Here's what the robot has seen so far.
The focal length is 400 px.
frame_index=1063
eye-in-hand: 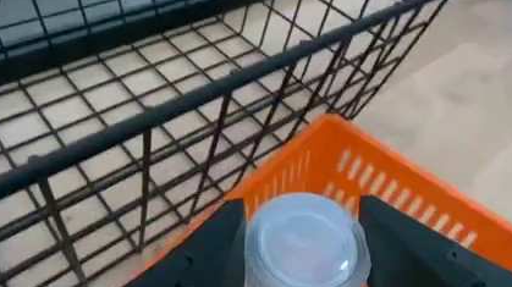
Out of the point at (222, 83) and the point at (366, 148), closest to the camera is the point at (222, 83).
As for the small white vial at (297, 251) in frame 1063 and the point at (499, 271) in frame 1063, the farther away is the small white vial at (297, 251) in frame 1063.
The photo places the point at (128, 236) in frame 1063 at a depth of 20.8 cm.
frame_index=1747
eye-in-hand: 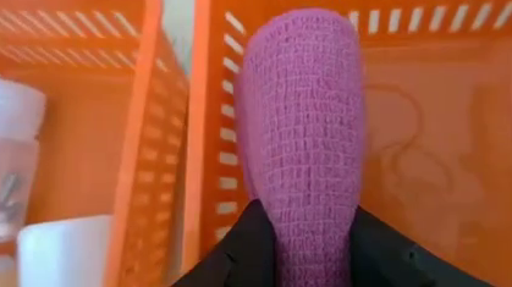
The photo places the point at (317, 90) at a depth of 8.8 cm.
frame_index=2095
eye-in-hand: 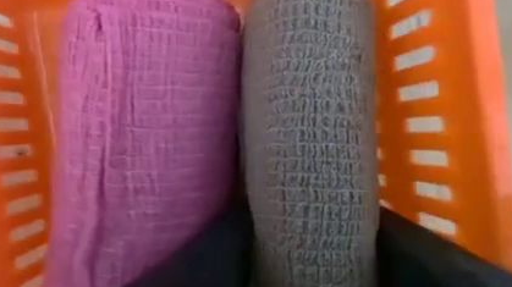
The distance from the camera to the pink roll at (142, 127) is 8.6 cm.
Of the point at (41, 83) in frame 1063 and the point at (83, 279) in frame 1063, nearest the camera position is the point at (83, 279) in frame 1063.
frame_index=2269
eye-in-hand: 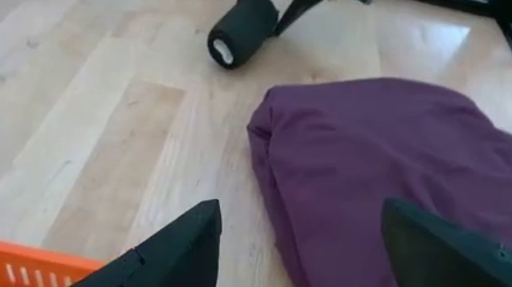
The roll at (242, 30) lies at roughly 35.9 cm from the camera.
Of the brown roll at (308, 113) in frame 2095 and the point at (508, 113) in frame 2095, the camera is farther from the point at (508, 113) in frame 2095.
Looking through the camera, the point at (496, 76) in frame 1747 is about 14.4 cm away.
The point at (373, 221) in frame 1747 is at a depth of 8.7 cm.
